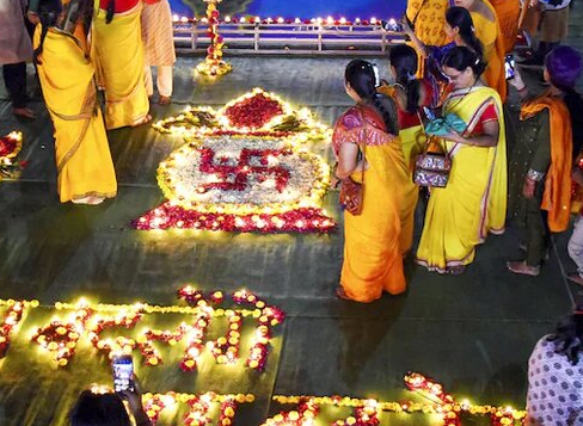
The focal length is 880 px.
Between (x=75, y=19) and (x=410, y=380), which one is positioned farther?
(x=75, y=19)

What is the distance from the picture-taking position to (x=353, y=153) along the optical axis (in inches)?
185

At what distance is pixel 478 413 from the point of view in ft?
14.9

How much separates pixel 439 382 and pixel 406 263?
1.05 metres

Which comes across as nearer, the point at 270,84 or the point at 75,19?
the point at 75,19

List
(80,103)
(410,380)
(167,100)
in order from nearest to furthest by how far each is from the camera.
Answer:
(410,380)
(80,103)
(167,100)

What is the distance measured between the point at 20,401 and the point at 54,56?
2.27m

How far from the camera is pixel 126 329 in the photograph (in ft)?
16.7

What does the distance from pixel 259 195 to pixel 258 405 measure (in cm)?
207

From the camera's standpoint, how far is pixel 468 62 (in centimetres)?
474

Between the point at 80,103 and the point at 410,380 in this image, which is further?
the point at 80,103

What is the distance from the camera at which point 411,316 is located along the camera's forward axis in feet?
17.0

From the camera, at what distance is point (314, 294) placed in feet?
17.6

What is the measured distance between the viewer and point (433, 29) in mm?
7010

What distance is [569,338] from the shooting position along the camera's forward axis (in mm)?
3398

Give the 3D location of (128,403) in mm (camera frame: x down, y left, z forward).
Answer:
(691, 589, 3178)

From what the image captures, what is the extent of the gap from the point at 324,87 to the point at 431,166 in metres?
3.03

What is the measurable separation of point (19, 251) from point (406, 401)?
273 cm

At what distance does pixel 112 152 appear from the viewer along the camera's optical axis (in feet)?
22.5

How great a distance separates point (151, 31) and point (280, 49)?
1667mm

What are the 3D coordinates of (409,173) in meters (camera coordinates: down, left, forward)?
(-0.23, -0.68, 5.13)

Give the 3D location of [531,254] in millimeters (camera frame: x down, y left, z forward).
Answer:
(254, -1461, 5492)

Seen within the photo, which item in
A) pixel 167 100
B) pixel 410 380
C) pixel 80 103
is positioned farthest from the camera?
pixel 167 100
